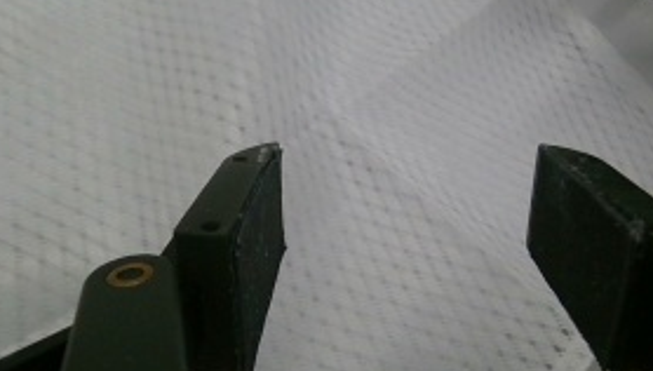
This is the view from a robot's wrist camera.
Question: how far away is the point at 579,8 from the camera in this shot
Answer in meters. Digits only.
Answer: 0.250

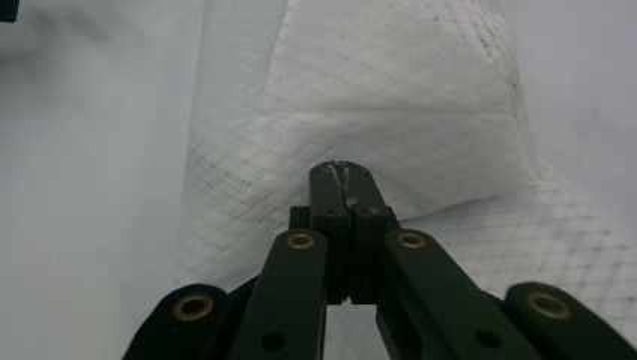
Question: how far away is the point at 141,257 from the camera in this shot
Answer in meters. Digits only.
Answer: 0.147

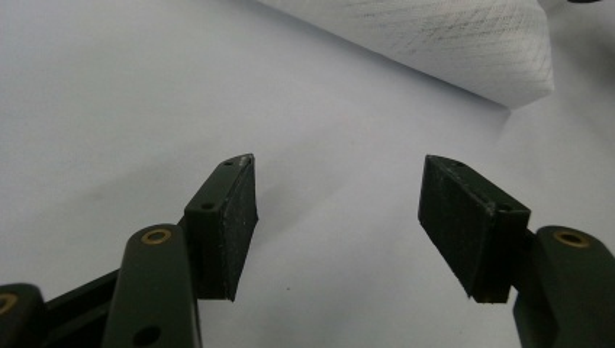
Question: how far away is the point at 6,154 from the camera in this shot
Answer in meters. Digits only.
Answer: 0.112

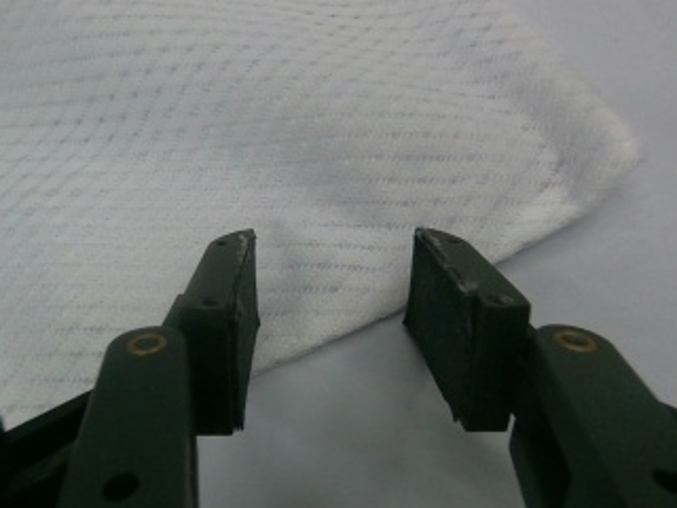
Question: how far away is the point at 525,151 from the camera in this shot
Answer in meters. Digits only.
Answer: 0.127

